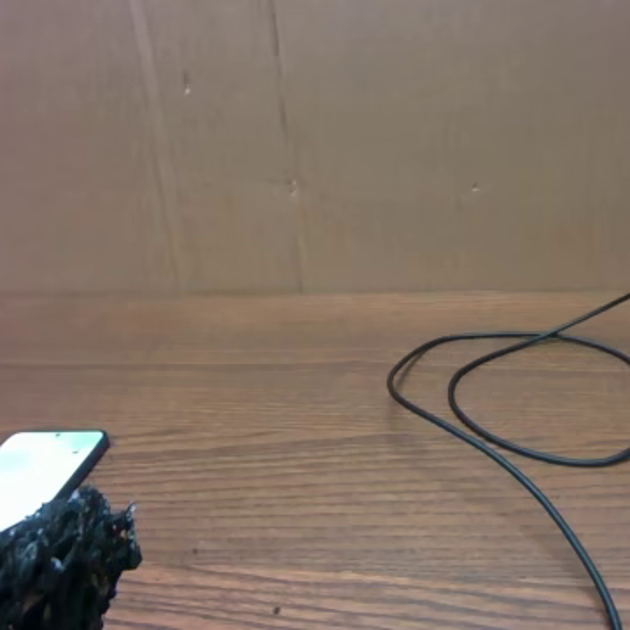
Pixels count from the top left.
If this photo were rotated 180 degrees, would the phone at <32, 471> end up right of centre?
Yes
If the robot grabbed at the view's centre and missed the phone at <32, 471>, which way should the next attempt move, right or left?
Left
